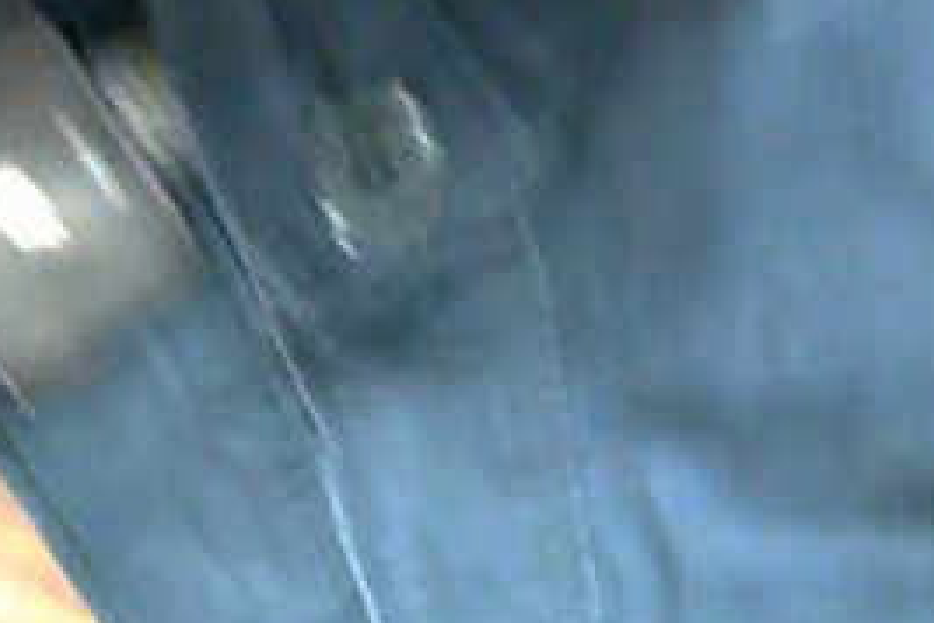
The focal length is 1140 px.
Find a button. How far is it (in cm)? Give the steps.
Position in the image: (372, 145)
Opposite edges: (353, 95), (404, 248)
Size in the image = √((404 - 353)² + (248 - 95)²) = 161 px
Physical size ≈ 2.2 cm
Distance from the camera = focal length · physical size / size in the image = 1140 · 2.2 / 161 = 15.6 cm
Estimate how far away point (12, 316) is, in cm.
14.3
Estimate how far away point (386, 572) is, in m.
0.179
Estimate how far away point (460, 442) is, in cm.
17.8
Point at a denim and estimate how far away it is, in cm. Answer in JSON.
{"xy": [830, 470], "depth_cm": 21.3}
